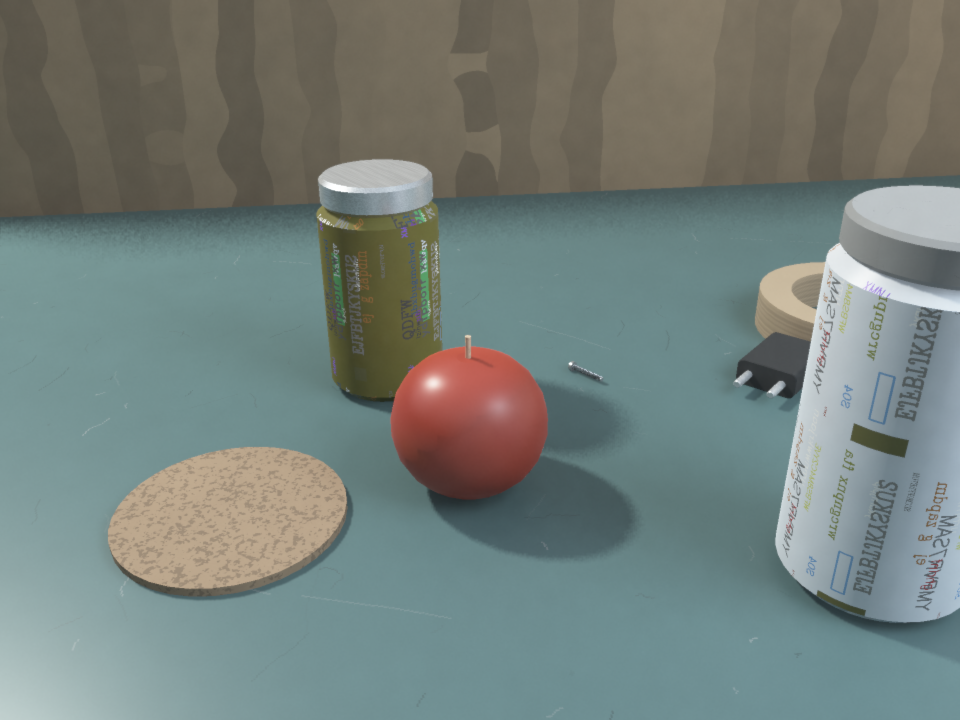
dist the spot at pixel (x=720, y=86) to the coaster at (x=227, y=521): 0.622 m.
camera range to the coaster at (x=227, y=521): 0.383 m.
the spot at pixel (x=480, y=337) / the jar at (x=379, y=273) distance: 0.126 m.
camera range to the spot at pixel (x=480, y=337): 0.554 m.
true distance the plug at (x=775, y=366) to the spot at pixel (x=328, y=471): 0.247 m.
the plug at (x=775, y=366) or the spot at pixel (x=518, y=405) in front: The spot at pixel (x=518, y=405).
